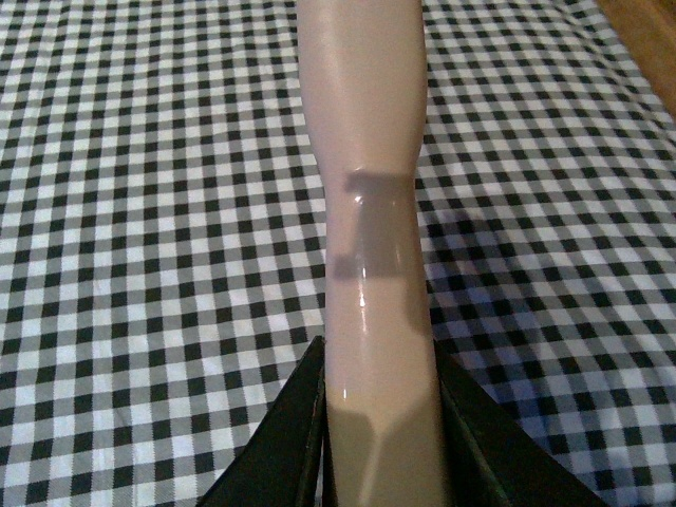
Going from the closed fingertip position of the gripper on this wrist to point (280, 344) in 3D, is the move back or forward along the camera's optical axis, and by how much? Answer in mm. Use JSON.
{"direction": "forward", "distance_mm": 128}

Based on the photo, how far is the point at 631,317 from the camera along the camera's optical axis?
0.242 metres

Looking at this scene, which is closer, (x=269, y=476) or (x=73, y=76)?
(x=269, y=476)

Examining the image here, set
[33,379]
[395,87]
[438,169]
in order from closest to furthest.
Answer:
1. [395,87]
2. [33,379]
3. [438,169]

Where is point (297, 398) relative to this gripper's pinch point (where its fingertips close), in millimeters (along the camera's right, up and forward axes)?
(-15, -4, -22)

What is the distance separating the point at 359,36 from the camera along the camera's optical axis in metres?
0.106

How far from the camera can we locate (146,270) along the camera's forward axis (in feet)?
0.806

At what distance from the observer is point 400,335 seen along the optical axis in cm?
8.4

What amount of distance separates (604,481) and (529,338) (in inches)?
2.95

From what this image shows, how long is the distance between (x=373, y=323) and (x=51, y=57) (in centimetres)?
37.4

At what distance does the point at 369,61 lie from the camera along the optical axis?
0.344 ft

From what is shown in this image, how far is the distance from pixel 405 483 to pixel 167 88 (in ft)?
1.061

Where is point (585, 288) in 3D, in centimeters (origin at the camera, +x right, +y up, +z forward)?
(14.8, -1.8, 25.0)

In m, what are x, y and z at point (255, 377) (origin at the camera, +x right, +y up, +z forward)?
(-0.043, -0.063, 0.220)

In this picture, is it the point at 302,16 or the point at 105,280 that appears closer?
the point at 302,16

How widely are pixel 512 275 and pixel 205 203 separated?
19.6cm

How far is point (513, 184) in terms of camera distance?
284 millimetres

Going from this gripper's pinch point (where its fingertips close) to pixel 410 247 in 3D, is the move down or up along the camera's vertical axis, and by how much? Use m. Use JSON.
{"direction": "up", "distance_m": 0.025}

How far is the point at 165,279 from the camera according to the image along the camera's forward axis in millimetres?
244

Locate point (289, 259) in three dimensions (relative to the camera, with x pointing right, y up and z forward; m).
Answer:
(-0.029, -0.001, 0.252)

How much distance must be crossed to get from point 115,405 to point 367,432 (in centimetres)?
18.6

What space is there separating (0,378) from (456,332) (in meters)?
0.244

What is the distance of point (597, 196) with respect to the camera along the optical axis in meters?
0.280

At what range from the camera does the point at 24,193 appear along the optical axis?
0.267m

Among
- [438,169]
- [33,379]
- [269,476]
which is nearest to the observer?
[269,476]

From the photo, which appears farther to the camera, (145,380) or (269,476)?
(145,380)

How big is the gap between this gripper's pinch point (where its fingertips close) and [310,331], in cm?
13.5
